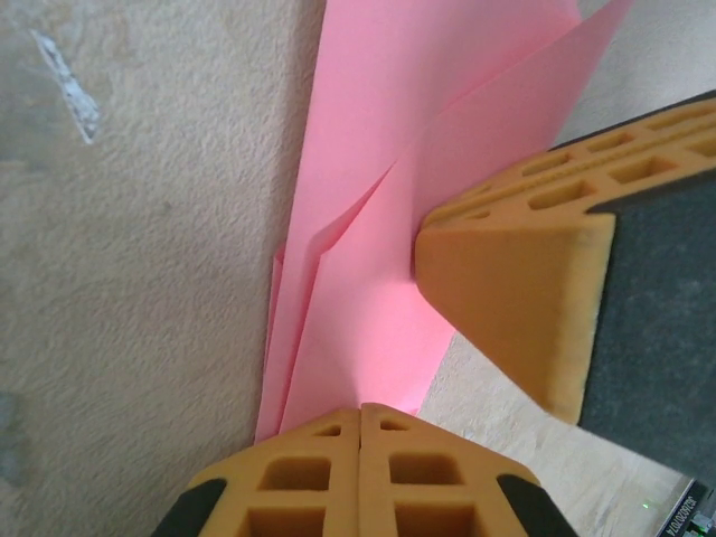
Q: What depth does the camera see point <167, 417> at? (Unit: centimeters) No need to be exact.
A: 7 cm
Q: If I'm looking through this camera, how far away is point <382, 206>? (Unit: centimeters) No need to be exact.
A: 8 cm
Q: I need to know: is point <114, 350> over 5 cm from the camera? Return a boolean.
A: true
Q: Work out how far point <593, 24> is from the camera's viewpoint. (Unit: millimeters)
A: 113 mm
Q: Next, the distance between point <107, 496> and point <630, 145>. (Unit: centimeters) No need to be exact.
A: 11 cm
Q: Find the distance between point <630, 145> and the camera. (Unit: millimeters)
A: 79 mm
